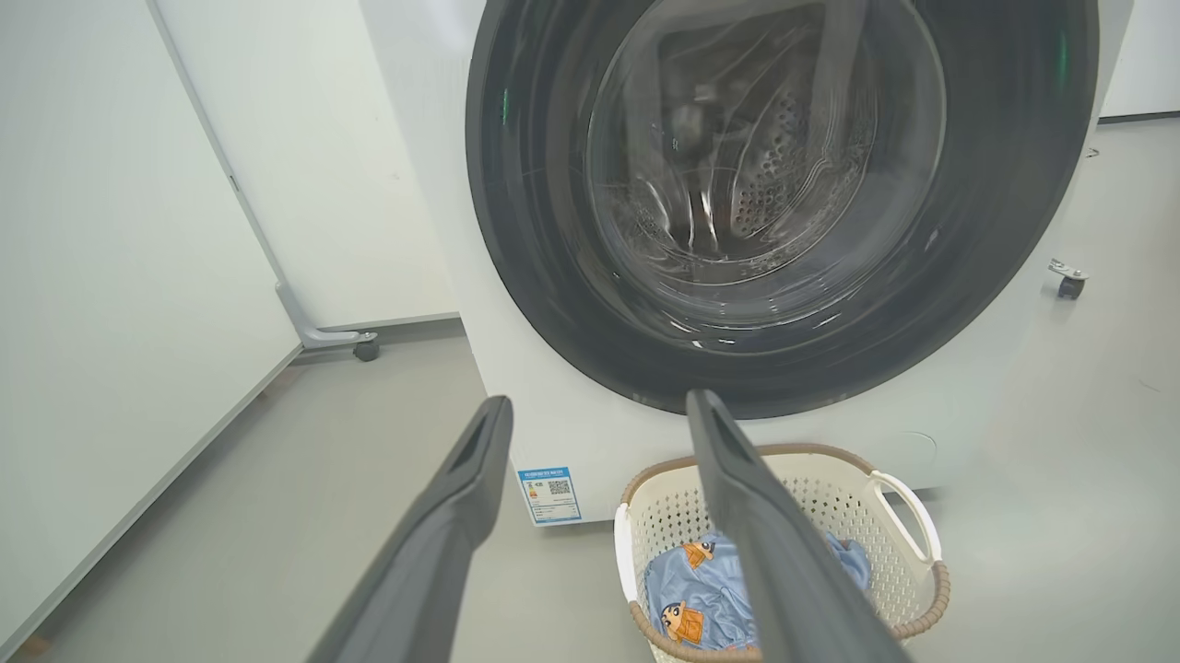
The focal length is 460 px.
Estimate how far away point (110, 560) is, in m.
0.673
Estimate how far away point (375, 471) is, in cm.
78.0
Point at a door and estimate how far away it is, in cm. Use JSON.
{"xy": [536, 305], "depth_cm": 42.3}
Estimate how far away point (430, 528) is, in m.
0.069
